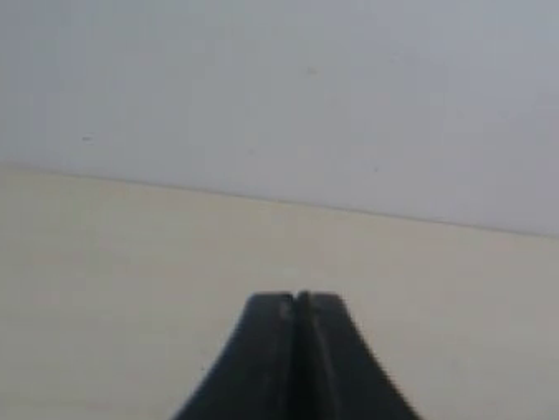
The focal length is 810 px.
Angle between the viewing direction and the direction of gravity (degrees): 65
